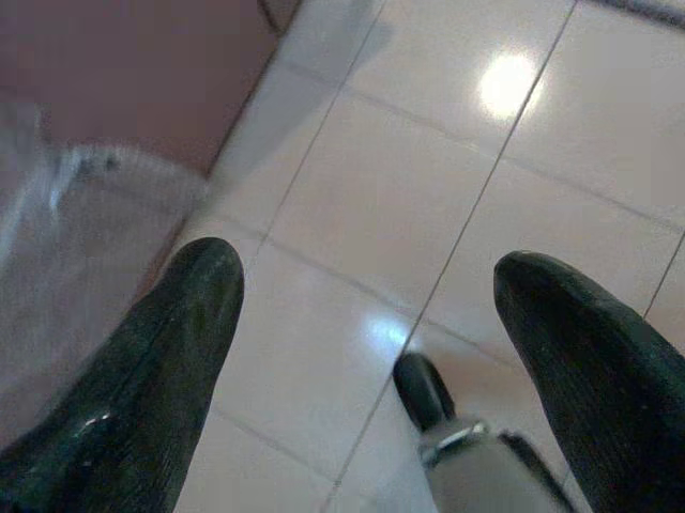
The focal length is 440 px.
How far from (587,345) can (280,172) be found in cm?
72.3

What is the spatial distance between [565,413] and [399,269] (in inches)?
24.81

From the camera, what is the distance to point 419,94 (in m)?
0.725

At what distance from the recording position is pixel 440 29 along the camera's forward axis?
72.4 cm

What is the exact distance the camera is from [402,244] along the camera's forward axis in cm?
70.9

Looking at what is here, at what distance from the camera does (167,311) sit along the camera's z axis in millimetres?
71

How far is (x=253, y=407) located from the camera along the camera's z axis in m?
0.729

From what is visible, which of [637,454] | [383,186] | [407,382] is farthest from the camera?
[383,186]

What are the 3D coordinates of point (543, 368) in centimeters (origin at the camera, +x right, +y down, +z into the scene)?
(3.8, 2.2, 8.5)

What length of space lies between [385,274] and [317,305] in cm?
12.6

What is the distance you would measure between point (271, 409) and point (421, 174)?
0.465 m

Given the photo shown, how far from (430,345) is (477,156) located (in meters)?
0.315

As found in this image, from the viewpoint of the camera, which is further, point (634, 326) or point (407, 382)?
point (407, 382)

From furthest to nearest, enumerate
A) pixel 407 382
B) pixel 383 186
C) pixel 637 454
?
pixel 383 186 → pixel 407 382 → pixel 637 454

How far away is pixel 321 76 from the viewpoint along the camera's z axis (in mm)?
758

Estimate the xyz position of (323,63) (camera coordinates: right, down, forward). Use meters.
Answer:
(-0.042, -0.337, 0.758)

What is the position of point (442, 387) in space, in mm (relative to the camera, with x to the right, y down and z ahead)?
(137, 192, 623)

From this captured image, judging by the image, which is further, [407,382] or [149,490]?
[407,382]

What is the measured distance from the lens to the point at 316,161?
0.747 m

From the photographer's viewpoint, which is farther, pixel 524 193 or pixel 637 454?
pixel 524 193

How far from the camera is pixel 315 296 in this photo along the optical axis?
2.385 feet

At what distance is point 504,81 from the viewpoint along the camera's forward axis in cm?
70.2
